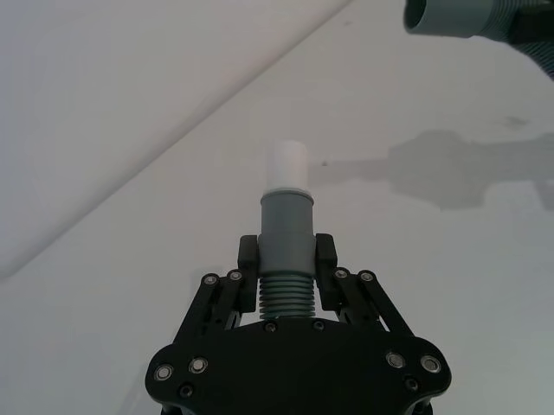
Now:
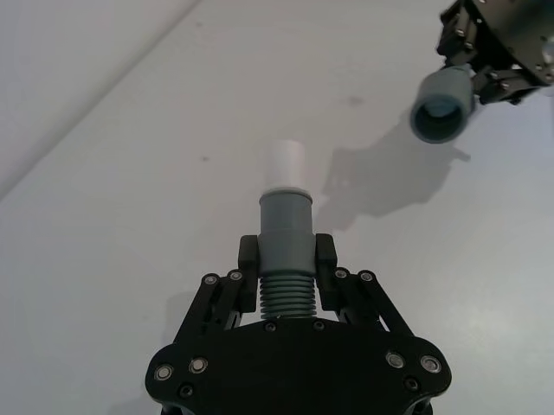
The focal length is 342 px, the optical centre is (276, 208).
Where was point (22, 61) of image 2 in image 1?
[181, 60]
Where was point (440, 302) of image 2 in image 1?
out of view
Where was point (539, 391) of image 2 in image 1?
out of view
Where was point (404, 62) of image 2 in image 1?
out of view
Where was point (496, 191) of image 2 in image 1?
out of view
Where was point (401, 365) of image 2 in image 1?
on the gripper
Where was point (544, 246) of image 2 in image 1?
out of view
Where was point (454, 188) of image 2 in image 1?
out of view
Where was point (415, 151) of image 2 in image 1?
out of view
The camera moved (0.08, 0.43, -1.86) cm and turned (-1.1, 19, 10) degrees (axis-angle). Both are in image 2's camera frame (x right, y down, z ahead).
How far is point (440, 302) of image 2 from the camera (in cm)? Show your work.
Match in image 1: out of view, so can't triangulate
Depth by eye ≈ 26.9 cm
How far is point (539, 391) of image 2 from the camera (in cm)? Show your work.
Match in image 1: out of view, so can't triangulate
Depth by eye ≈ 23.2 cm
